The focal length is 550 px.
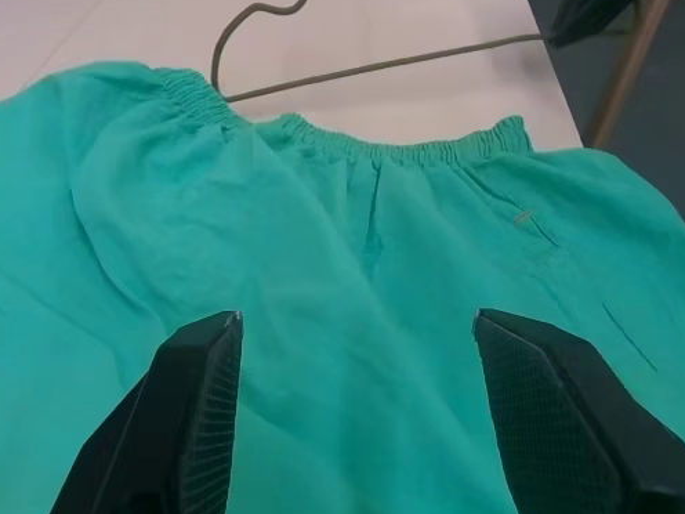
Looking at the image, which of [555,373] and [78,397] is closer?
[555,373]

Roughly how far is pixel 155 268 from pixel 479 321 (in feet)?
0.563

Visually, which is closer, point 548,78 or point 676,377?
point 676,377

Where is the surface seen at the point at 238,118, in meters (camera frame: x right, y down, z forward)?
(-0.063, -0.084, 0.331)

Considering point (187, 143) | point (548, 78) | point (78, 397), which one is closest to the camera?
point (78, 397)

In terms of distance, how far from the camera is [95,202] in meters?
0.247

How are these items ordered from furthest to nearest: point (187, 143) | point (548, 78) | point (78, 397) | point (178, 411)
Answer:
point (548, 78), point (187, 143), point (78, 397), point (178, 411)

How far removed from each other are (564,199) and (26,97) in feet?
0.953

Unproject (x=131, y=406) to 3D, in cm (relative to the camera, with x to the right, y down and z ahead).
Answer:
(-2.8, 2.0, 7.0)

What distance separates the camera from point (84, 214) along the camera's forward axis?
0.248 metres

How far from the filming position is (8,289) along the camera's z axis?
0.229m

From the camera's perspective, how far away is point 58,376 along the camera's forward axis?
202 mm

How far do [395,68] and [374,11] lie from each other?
100 millimetres

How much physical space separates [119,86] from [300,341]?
0.194 meters

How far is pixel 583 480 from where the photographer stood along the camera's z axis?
0.066 metres

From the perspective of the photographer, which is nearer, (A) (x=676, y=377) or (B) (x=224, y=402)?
(B) (x=224, y=402)

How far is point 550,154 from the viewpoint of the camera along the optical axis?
285 mm

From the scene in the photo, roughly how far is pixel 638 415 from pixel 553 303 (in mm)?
181

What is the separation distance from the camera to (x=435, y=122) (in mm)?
359

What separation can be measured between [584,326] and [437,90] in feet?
0.700

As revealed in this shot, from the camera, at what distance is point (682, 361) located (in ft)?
0.721

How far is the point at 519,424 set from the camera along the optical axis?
3.33 inches

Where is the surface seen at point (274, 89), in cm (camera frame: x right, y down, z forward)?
(-4.8, -11.8, 38.5)
